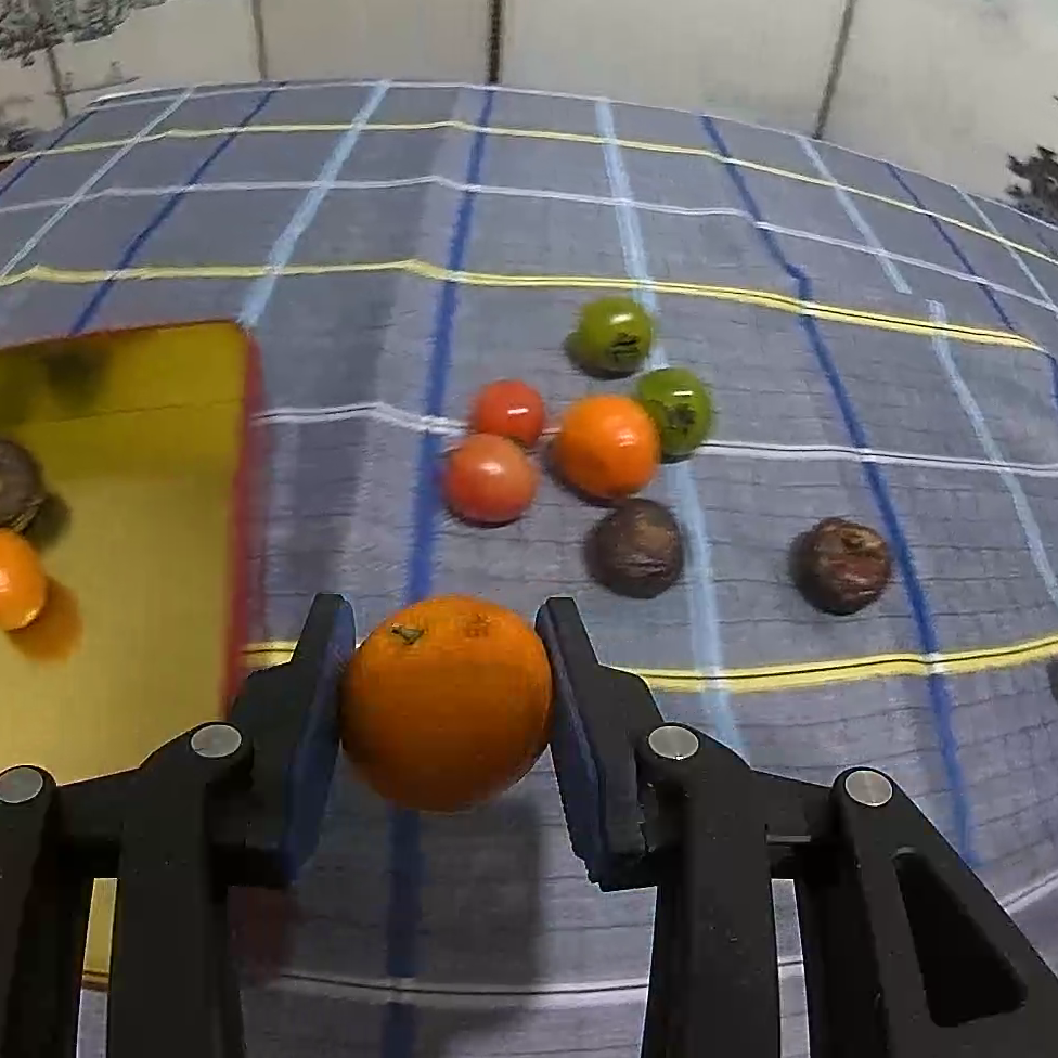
What's the grasp width for the red tomato located at (489, 473) in m?

0.033

Out of the dark brown fruit located at (838, 556) and the orange fruit located at (447, 693), which one is the farther away?

dark brown fruit

Can you measure the orange fruit located at (447, 693) to the dark brown fruit located at (838, 556) in m?

0.191

